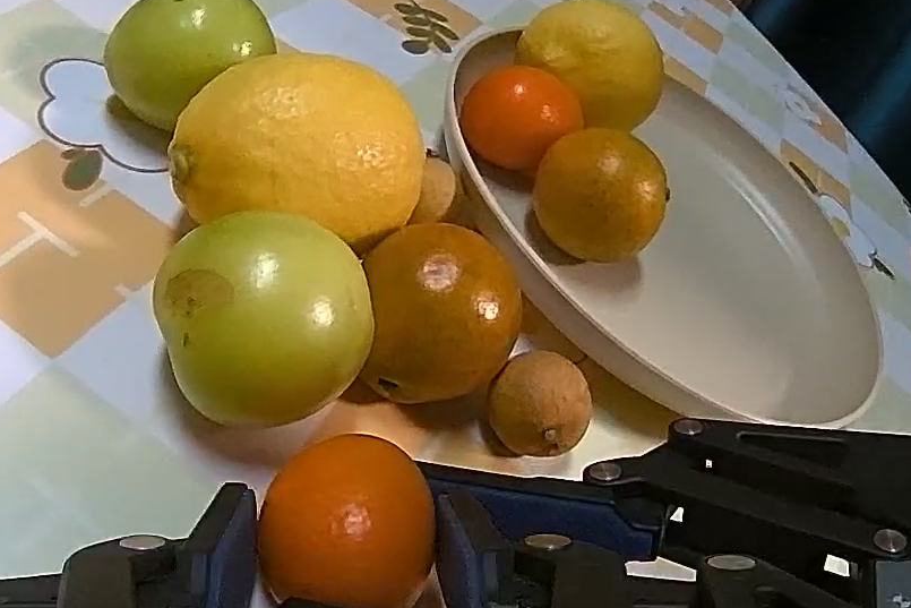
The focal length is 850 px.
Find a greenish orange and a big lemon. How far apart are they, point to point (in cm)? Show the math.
Greenish orange: at (600, 195), depth ≈ 24.9 cm
Big lemon: at (299, 152), depth ≈ 19.3 cm
Offset across the image ≈ 8.9 cm
Depth offset = 24.9 − 19.3 = 5.6 cm
Straight-line distance = √(offset across the image² + depth offset²) = √(8.9² + 5.6²) = 10.5 cm
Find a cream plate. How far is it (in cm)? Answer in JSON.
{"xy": [756, 311], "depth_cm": 29.9}
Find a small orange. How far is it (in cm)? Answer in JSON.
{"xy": [345, 504], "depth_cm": 14.7}
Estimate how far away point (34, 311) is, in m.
0.191
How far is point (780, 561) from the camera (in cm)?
14.5
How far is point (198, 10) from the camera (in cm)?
22.2
